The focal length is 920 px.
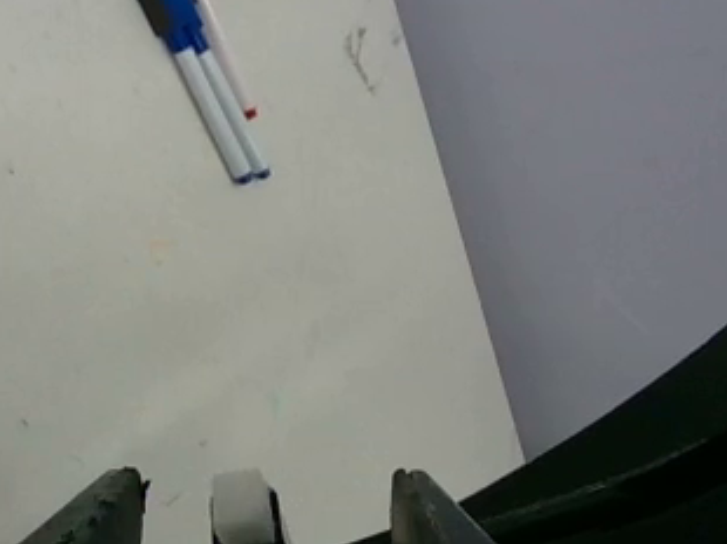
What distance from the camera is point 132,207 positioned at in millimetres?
393

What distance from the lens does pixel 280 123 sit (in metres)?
0.515

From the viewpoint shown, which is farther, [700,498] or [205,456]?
[205,456]

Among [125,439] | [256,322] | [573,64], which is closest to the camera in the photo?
[125,439]

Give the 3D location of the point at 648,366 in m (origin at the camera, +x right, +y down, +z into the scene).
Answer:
(0.229, 0.077, 0.741)

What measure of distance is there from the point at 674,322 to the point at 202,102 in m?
0.441

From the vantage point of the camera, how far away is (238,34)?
495 mm

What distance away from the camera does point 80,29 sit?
0.385 meters

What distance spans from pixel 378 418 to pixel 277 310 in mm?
112

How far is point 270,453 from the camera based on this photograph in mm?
444

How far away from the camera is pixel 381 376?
0.559 m

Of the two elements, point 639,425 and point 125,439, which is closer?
point 639,425

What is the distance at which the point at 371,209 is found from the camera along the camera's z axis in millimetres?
594

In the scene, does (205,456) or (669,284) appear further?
(669,284)

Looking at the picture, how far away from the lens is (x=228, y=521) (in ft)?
0.498

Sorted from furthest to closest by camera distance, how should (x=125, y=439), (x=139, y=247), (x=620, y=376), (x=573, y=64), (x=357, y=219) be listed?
(x=620, y=376)
(x=573, y=64)
(x=357, y=219)
(x=139, y=247)
(x=125, y=439)

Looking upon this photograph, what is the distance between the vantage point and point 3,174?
1.091 feet

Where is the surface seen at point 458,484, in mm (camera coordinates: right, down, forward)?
(65, 147, 628)

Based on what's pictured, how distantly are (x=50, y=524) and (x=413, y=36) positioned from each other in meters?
0.672

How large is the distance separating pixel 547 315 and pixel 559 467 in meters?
0.594

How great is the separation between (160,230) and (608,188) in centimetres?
42.0

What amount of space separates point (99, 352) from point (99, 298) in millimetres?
22

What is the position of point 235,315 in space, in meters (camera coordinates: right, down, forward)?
(-0.062, 0.021, 0.442)
